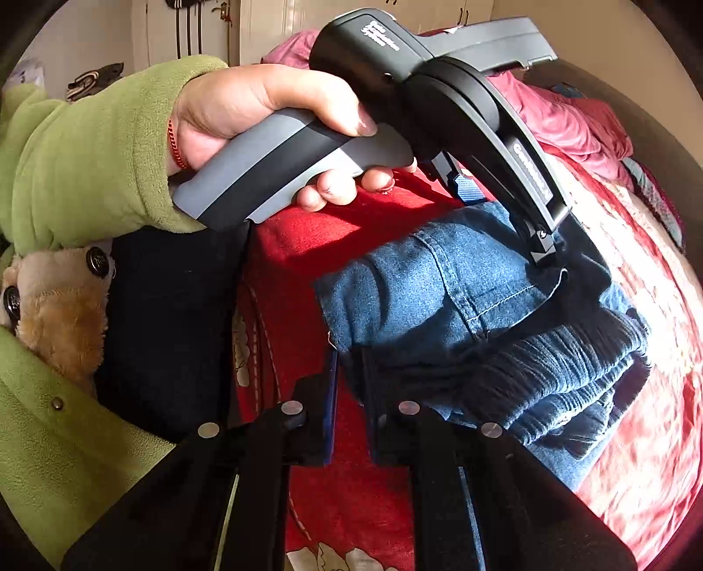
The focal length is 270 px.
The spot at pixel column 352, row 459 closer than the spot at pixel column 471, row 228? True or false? true
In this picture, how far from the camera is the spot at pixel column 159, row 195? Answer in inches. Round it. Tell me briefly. Around 4 in.
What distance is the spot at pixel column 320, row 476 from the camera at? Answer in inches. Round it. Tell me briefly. 5 in or so.
